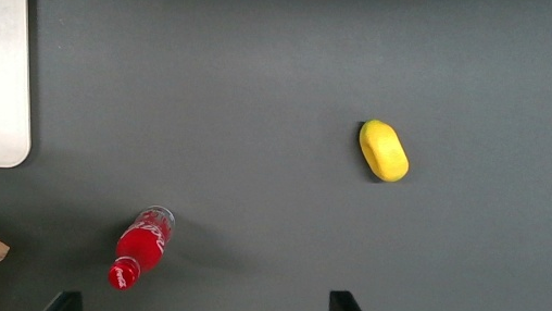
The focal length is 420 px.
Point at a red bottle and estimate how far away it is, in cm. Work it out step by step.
Location: (141, 243)
Endpoints: (123, 235), (158, 261)
Apparent size = sqrt((158 - 123)**2 + (261 - 235)**2) = 44 px
Actual size ~ 4.9 cm
Depth = focal length * actual size / apparent size = 420 * 4.9 / 44 = 46.8 cm
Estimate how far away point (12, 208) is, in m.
0.599
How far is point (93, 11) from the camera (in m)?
0.561
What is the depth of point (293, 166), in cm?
58.6
